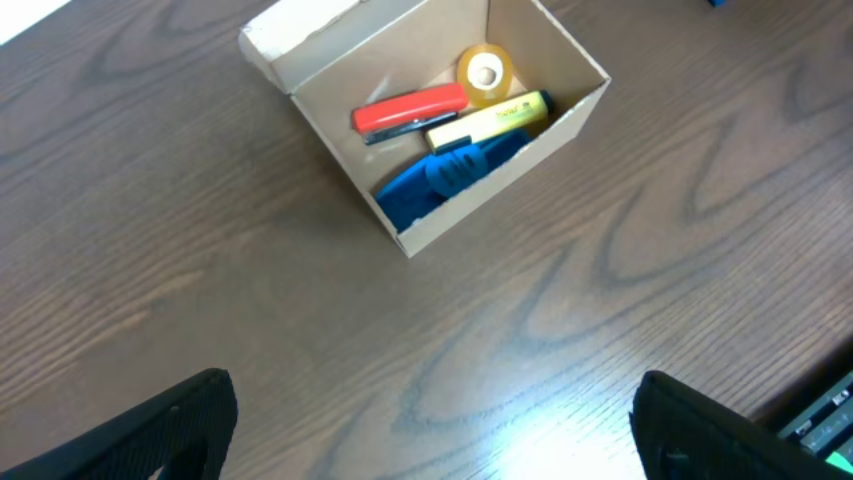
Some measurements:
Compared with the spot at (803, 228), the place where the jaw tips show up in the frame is lower.
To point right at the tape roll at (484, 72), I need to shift 5.1 cm to the right and 3.6 cm up.
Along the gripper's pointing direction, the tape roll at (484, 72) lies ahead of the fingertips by 36.0 cm.
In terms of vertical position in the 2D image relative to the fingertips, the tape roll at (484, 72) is further up.
